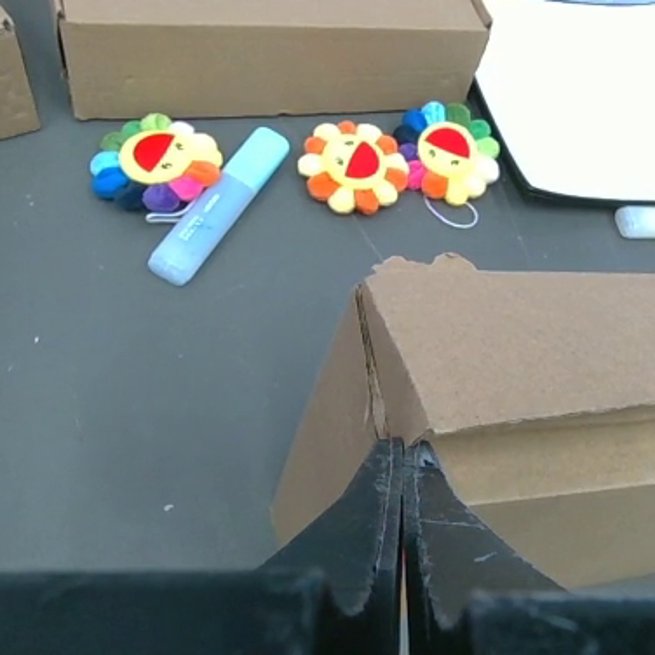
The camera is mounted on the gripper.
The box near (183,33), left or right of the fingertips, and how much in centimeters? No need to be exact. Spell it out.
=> Left: twelve centimetres.
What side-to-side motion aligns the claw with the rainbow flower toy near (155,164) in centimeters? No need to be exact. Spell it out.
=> Left: fourteen centimetres.
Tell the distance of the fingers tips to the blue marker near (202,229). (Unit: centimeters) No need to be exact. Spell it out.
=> Twenty-six centimetres.
